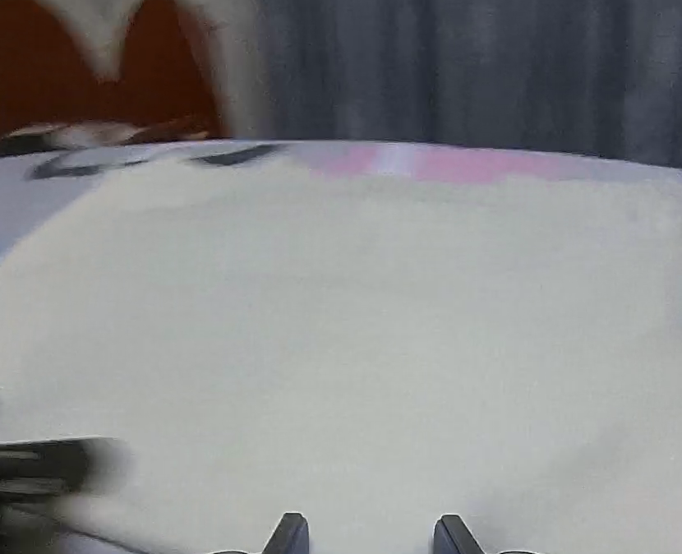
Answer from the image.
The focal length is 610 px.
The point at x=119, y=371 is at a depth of 24.0 cm.
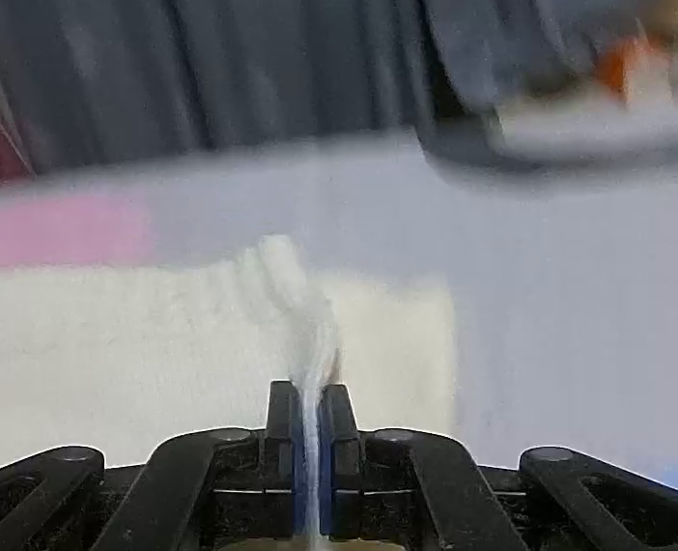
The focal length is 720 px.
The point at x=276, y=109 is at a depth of 115.5 cm.
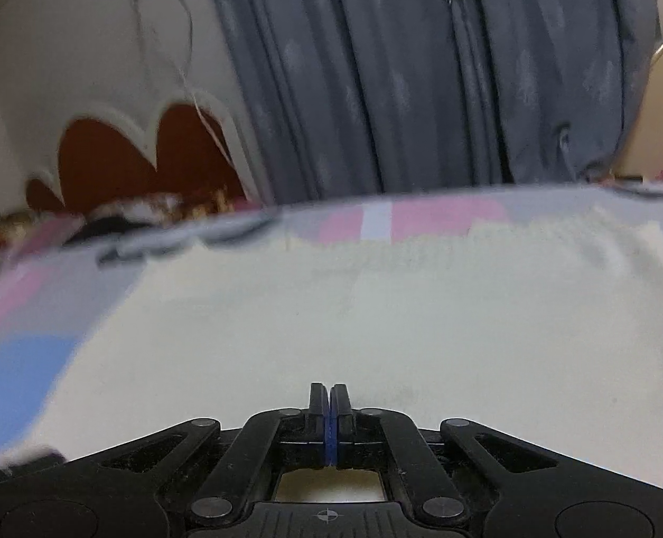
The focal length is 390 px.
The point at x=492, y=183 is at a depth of 109.4 cm.
